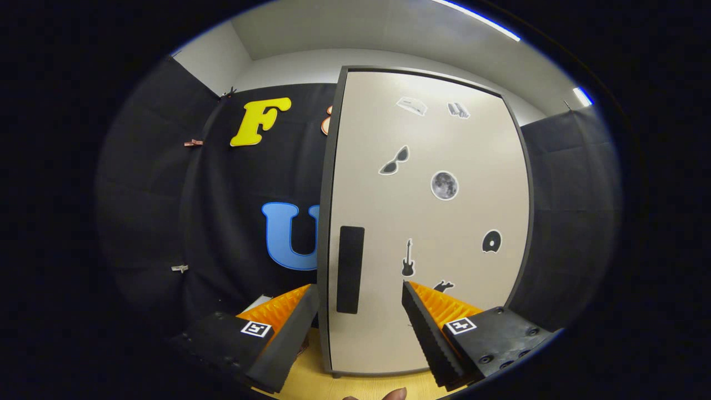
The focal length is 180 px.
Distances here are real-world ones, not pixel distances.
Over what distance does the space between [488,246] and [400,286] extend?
0.543ft

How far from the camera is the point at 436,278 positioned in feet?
0.80

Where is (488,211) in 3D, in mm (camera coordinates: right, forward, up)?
(212, 245, -8)

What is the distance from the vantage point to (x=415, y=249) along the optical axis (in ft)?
0.81

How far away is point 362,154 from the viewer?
0.26 meters

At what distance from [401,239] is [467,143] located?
214 millimetres

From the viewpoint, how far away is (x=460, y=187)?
0.25m

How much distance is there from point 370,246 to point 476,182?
20.4 cm

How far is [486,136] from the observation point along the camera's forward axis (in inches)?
9.82

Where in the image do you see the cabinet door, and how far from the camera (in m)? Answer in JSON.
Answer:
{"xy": [427, 222], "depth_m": 0.248}

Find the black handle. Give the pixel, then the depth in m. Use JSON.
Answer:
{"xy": [350, 269], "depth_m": 0.248}

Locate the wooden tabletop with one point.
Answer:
(311,383)

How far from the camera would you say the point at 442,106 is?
25.5 cm

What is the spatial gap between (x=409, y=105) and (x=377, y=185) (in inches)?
6.91

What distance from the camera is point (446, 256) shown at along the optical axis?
24.5cm

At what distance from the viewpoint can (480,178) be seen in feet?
0.81

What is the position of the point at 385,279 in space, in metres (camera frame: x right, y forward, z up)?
(0.038, 0.247, -0.121)
